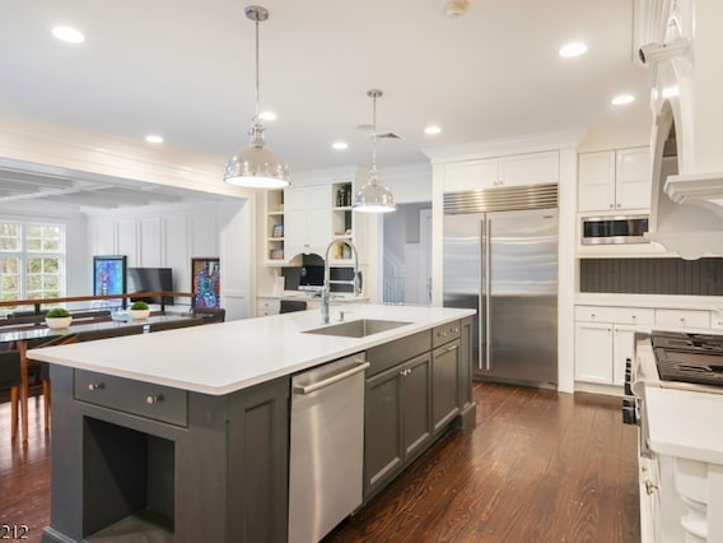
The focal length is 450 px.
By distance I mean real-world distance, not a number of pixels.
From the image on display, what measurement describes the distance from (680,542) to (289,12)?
260 cm

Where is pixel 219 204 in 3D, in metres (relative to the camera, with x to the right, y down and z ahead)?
(-2.21, -1.04, 6.98)

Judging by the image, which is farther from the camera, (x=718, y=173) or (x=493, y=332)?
(x=493, y=332)

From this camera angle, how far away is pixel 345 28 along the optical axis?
8.06 ft

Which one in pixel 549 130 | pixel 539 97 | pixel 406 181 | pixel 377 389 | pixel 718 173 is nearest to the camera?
pixel 718 173

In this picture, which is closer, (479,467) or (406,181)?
(479,467)

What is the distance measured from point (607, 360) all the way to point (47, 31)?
16.4 feet

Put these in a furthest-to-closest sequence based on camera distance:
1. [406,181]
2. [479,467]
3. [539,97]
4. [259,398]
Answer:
[406,181]
[539,97]
[479,467]
[259,398]

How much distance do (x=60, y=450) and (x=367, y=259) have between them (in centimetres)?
428

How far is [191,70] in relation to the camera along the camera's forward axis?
2989 millimetres

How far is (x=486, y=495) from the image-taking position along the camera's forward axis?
2465 mm

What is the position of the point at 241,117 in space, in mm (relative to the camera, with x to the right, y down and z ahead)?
(-1066, -1362, 3976)

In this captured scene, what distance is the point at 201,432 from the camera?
152 cm

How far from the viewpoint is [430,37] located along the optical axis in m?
2.55

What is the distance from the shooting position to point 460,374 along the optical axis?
135 inches

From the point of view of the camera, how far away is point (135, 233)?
8.66 m

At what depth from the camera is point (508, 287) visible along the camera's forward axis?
4604 millimetres

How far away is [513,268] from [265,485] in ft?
11.8

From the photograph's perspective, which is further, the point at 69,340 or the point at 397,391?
the point at 69,340

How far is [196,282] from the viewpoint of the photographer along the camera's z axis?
7835 millimetres

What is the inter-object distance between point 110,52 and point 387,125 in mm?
2256

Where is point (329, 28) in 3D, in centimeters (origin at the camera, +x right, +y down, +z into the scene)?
(-18, -133, 246)

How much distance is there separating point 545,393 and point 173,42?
4.27m
